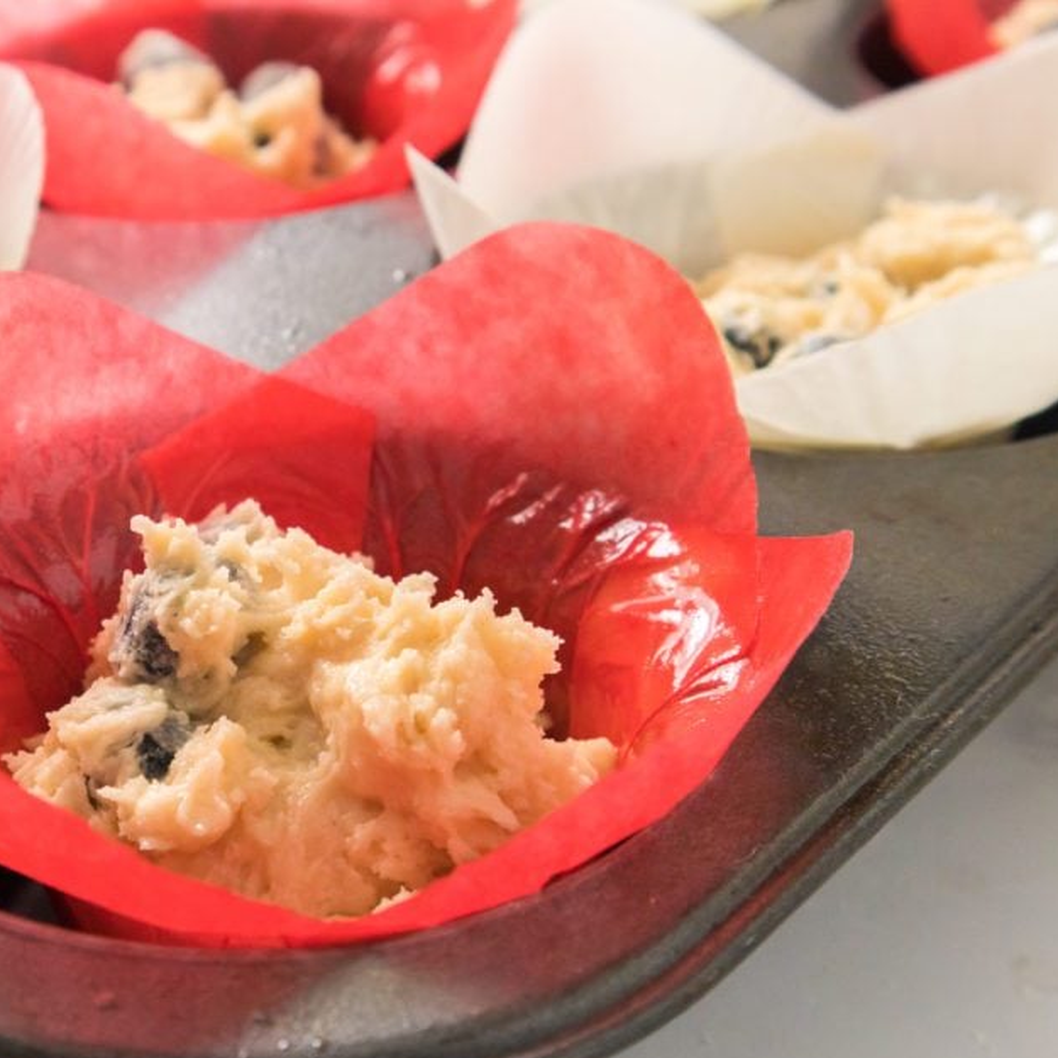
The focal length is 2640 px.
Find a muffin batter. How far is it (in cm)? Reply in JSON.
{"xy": [303, 720], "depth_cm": 20.7}
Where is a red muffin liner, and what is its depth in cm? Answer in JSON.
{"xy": [349, 451], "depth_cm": 23.0}
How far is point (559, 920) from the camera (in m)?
0.18
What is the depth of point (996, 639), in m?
0.21
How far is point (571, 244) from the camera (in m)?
0.22
